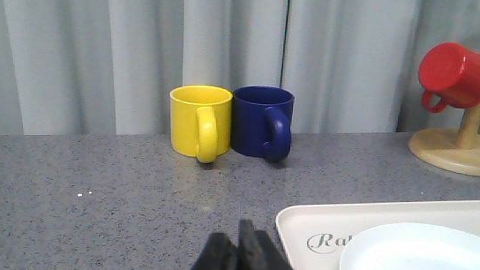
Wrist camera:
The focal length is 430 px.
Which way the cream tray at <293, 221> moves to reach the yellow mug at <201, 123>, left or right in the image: left.
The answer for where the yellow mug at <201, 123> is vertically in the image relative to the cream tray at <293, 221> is up.
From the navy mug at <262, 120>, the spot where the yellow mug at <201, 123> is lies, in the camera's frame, 0.080 m to the left, 0.006 m down and 0.028 m back.
